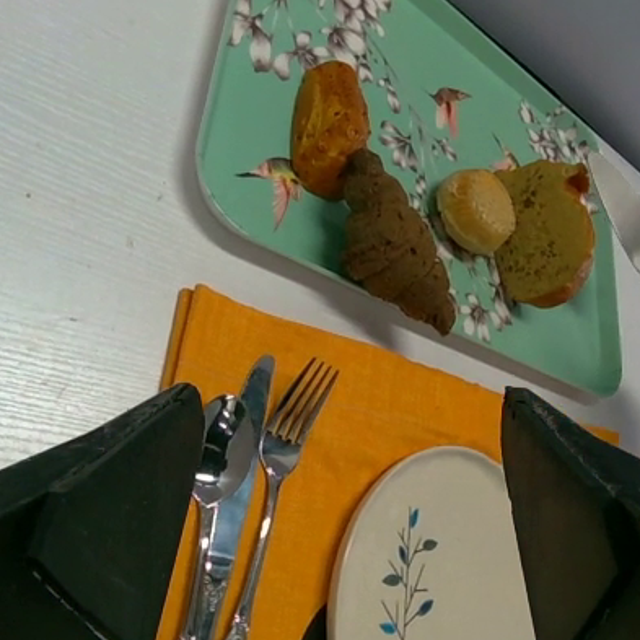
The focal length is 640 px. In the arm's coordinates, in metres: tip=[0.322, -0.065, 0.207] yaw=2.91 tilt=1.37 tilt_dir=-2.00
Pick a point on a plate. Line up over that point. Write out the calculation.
Plate: at (429, 624)
Spot straight below the gripper: (68, 490)
Gap right in the image ~ 0.219 m
Gap up in the image ~ -0.056 m
Image right, in the arm's axes = (cos(yaw), sin(yaw)) = (cos(2.91), sin(2.91)) = (-0.973, 0.230)
Image up, in the arm's axes = (-sin(yaw), cos(yaw)) = (-0.230, -0.973)
Move = gap right * image right + gap up * image up = 0.219 * (-0.973, 0.230) + (-0.056) * (-0.230, -0.973) = (-0.200, 0.105) m
Goal = tip + move = (0.322, -0.065) + (-0.200, 0.105) = (0.122, 0.040) m
Distance to move = sqrt((-0.200)**2 + 0.105**2) = 0.226 m
Lined up before moving (within 0.02 m)? 0.226 >= 0.02, so no
